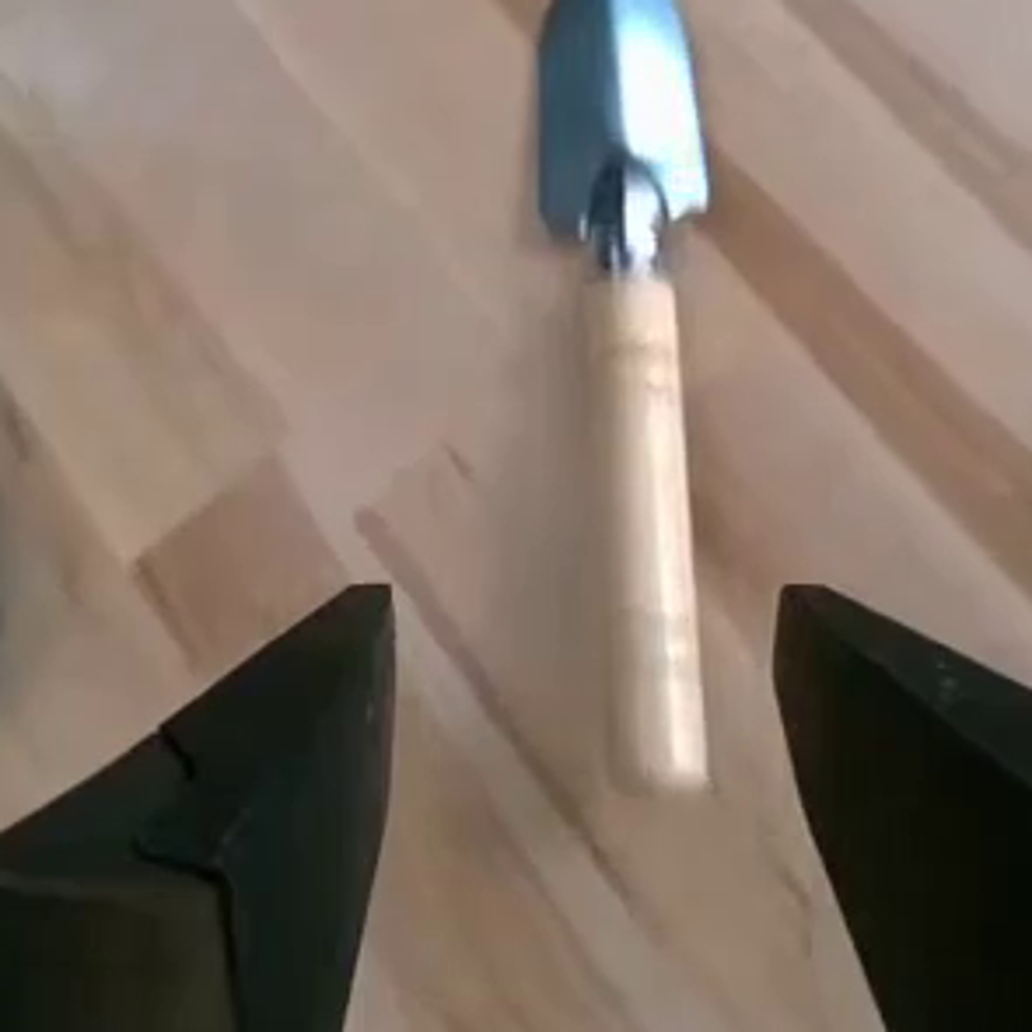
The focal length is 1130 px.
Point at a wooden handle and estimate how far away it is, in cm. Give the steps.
Position in the image: (634, 306)
Edge pixels: (627, 278), (663, 787)
Span in pixels = √((663 − 627)² + (787 − 278)²) = 510 px
Actual span ≈ 9.2 cm
Distance from the camera = focal length × actual span ÷ span in pixels = 1130 × 9.2 ÷ 510 = 20.4 cm
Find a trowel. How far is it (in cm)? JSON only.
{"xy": [620, 113], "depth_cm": 23.0}
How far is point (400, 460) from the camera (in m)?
0.229
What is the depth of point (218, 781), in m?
0.066
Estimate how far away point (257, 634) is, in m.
0.227
